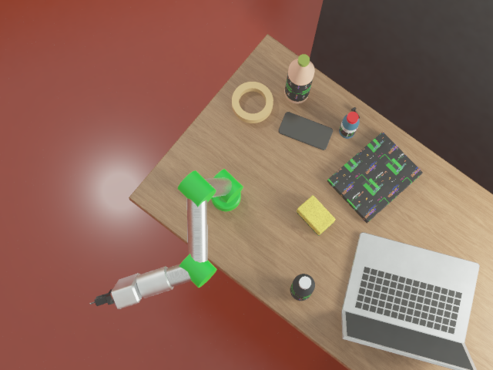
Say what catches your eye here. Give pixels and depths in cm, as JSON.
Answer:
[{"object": "phone", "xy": [305, 130], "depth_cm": 231.5}, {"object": "box", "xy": [374, 176], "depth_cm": 227.1}]

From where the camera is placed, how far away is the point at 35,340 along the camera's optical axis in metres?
3.076

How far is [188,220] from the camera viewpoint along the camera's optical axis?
6.350ft

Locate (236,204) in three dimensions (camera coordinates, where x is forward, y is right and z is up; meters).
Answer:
(2.227, -0.028, -0.052)

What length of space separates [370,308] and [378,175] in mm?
361

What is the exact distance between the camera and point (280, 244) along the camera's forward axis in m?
2.233

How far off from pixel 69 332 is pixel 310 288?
1.305 meters

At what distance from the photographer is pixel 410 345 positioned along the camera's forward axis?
2.035 m

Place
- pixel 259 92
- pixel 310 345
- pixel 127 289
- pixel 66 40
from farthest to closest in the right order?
1. pixel 66 40
2. pixel 310 345
3. pixel 259 92
4. pixel 127 289

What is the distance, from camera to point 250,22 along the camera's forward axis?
3.454 meters

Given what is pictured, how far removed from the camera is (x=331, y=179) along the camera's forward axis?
7.433 ft

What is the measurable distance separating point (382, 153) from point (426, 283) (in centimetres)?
36.8

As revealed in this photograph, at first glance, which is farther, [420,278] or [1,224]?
[1,224]

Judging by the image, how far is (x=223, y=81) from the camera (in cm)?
337.9

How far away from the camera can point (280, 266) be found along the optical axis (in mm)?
2217

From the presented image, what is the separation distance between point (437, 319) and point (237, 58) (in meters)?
1.596

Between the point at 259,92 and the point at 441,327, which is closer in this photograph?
the point at 441,327

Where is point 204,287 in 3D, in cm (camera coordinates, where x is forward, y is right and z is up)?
(314.6, -15.7, -38.5)
